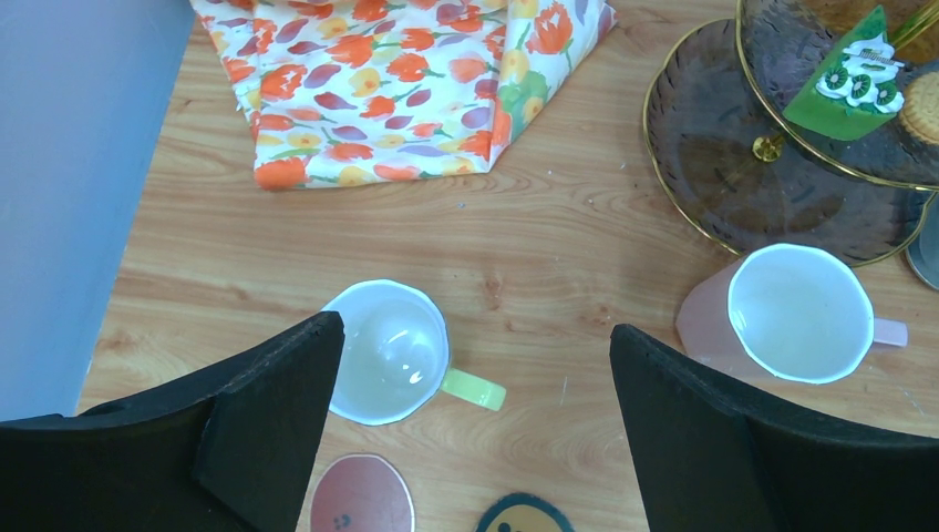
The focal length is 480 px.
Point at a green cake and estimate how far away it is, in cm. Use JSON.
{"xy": [853, 77], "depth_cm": 26.6}
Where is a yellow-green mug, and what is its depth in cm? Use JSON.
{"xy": [388, 350], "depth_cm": 37.5}
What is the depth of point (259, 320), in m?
0.394
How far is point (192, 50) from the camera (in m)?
0.458
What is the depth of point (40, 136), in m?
0.356
